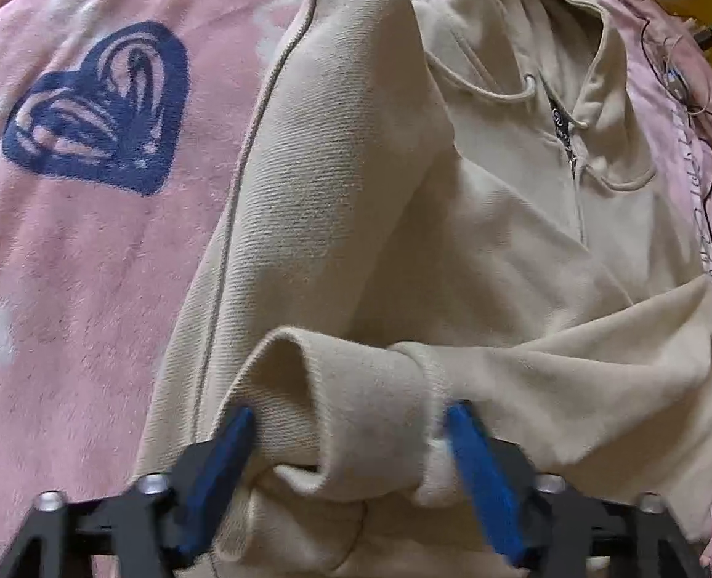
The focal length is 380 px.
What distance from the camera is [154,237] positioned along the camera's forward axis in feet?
0.483

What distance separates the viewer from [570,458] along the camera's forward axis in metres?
0.141

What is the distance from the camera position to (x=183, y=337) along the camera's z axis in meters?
0.139

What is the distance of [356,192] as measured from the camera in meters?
0.125

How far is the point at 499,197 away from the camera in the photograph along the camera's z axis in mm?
197

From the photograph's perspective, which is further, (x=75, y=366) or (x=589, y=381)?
(x=589, y=381)

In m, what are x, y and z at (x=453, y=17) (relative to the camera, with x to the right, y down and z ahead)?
(0.068, -0.191, 0.210)

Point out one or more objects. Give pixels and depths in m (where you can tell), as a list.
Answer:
- sleeve cuff (345, 391): 0.098 m
- pink blanket (6, 287)

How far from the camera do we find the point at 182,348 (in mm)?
138

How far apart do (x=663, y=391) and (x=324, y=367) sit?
0.639 feet

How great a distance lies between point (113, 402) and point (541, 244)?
9.14 inches

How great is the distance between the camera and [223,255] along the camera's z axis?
0.143m

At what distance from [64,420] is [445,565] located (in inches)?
7.24

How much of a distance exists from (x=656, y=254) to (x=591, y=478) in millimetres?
224

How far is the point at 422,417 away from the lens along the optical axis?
11.4cm

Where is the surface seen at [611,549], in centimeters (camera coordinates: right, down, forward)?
(5.8, 5.6, 5.4)

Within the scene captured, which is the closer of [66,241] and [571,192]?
[66,241]

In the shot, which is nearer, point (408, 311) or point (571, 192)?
point (408, 311)
